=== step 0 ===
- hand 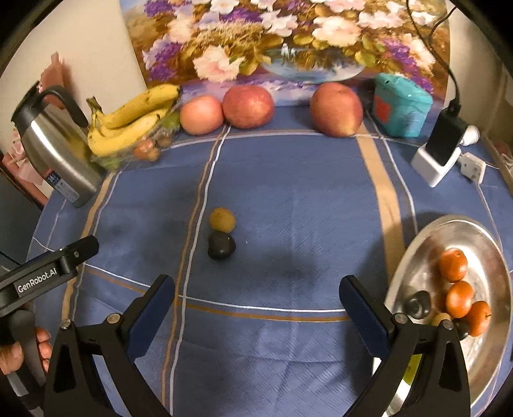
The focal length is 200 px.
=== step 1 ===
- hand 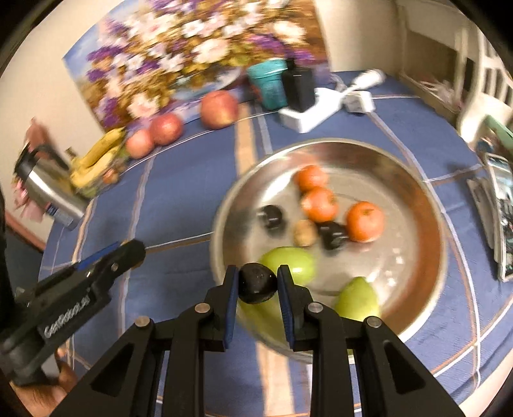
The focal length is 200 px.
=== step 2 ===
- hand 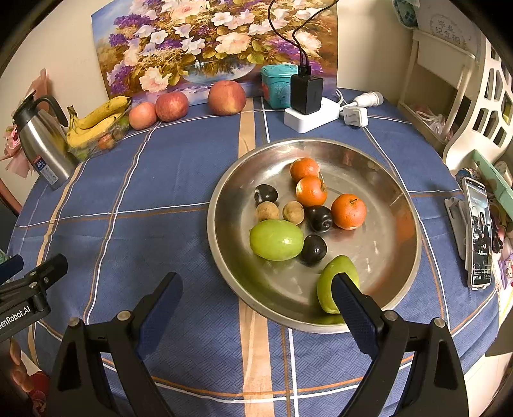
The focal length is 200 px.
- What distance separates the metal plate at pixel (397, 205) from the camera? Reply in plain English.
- The depth of the metal plate at pixel (397, 205) is 19.3 cm.
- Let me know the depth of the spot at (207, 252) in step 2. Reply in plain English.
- The picture puts the spot at (207, 252) in step 2 at a depth of 20.4 cm.
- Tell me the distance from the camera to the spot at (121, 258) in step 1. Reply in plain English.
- Relative to the camera, the spot at (121, 258) in step 1 sits at a depth of 11.4 cm.
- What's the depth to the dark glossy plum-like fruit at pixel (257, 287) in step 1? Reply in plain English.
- The dark glossy plum-like fruit at pixel (257, 287) in step 1 appears at a camera distance of 11.4 cm.
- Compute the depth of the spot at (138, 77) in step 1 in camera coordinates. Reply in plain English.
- Relative to the camera, the spot at (138, 77) in step 1 sits at a depth of 29.4 cm.
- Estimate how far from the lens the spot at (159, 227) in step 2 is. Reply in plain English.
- From where the picture was taken, the spot at (159, 227) in step 2 is about 22.5 cm away.
